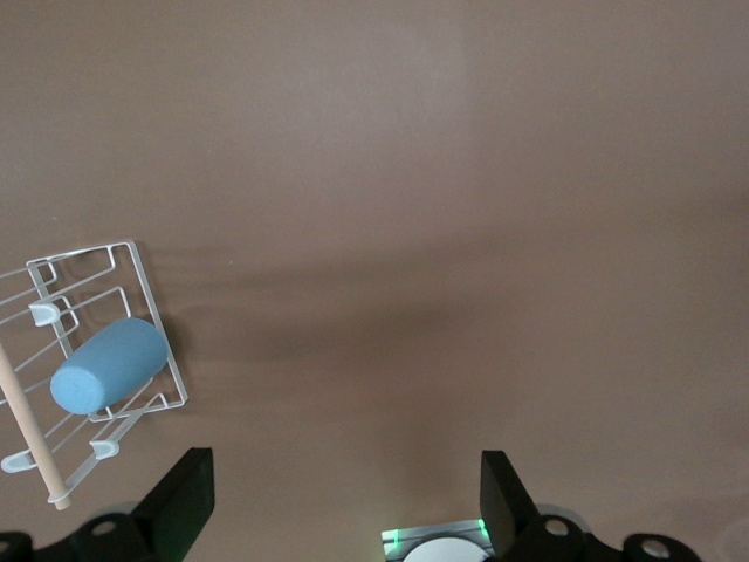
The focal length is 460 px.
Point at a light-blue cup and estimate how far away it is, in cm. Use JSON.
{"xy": [125, 354], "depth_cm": 49.8}
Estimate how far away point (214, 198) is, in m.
0.546
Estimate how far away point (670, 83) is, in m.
0.517
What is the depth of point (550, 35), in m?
0.501
